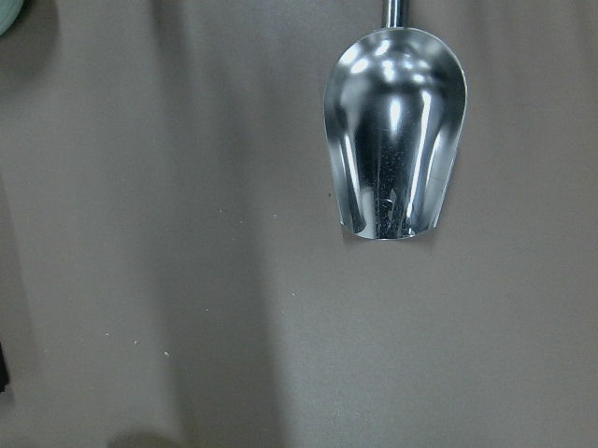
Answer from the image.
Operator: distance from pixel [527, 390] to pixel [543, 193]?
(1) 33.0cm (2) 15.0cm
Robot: 2
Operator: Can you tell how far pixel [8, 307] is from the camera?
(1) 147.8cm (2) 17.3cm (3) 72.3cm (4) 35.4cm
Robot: 4
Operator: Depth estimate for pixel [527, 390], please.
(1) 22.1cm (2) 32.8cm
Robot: 2
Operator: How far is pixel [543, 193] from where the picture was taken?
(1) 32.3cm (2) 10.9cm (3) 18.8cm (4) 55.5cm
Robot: 1
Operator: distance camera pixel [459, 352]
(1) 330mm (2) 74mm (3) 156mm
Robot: 1
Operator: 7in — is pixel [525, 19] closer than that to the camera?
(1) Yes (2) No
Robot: 2
